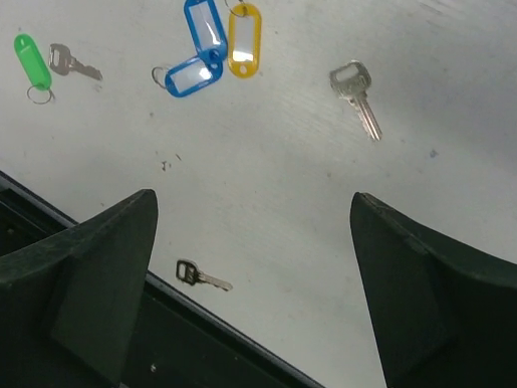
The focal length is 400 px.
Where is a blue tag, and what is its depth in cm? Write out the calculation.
Position in the image: (190, 75)
Opposite edges: (186, 60), (200, 88)
Apparent size = √((200 − 186)² + (88 − 60)²) = 31 px
Actual size ≈ 2.2 cm
Depth = focal length × actual size / apparent size = 400 × 2.2 / 31 = 28.4 cm
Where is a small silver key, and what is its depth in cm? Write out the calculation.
Position in the image: (188, 271)
Opposite edges: (177, 266), (227, 291)
Apparent size = √((227 − 177)² + (291 − 266)²) = 56 px
Actual size ≈ 5.0 cm
Depth = focal length × actual size / apparent size = 400 × 5.0 / 56 = 35.7 cm
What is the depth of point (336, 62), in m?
0.250
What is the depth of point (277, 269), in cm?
31.4
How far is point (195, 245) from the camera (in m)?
0.335
